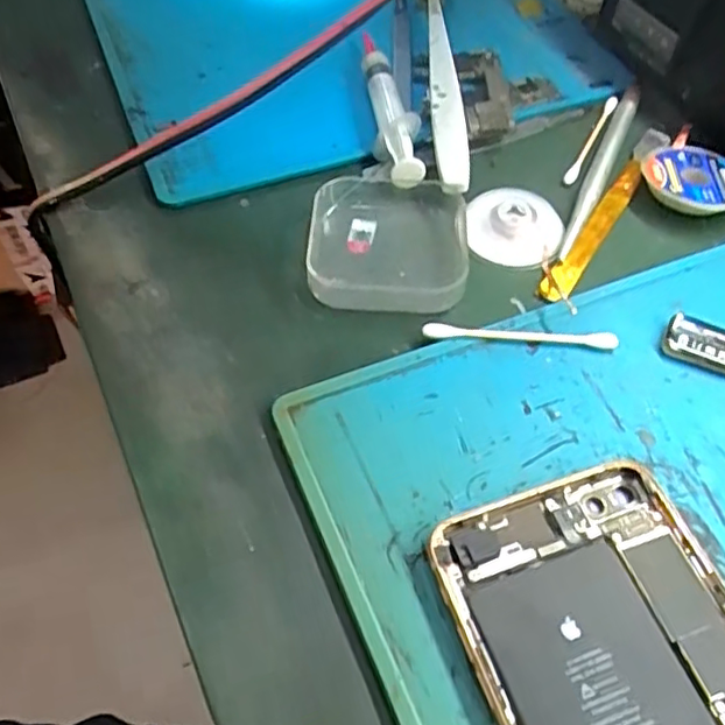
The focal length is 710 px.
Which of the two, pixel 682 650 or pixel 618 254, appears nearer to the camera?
pixel 682 650

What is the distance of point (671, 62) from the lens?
325mm

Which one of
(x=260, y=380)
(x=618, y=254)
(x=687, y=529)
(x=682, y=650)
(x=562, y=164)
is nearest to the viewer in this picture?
(x=682, y=650)

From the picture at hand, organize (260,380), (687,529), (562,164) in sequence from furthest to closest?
(562,164), (260,380), (687,529)

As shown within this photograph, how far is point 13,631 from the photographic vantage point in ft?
3.04

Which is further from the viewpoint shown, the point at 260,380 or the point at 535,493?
the point at 260,380

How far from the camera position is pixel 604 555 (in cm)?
21.3

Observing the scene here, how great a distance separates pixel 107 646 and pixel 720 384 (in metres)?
0.87

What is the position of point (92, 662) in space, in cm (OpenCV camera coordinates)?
(-34.3, 38.2, 90.4)

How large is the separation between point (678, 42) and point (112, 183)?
257 millimetres

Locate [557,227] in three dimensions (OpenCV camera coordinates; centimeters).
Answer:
(8.1, -5.6, 29.5)

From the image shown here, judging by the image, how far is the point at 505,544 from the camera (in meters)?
0.21

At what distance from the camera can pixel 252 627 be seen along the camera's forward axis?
0.21 metres

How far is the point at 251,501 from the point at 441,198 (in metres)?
0.15

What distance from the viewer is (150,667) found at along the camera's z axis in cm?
90.7

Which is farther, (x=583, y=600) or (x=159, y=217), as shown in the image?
(x=159, y=217)

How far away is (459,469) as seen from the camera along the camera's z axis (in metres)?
0.23

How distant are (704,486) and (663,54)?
0.20 m

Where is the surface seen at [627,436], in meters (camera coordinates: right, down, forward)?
(0.090, 0.025, 0.243)

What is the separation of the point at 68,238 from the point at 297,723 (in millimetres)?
206

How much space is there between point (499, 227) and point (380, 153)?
0.219 feet

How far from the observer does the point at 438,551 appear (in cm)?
21.2

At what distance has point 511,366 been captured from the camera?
0.848 ft
